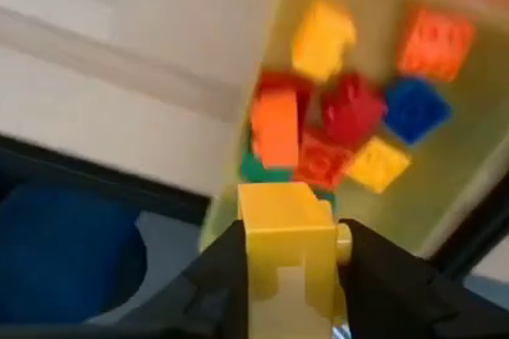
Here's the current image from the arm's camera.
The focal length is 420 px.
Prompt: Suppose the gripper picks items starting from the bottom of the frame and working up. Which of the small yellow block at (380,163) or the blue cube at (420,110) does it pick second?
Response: the blue cube

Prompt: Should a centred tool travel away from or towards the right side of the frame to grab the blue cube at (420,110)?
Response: towards

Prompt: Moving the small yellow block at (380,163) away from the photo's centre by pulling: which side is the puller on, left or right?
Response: right

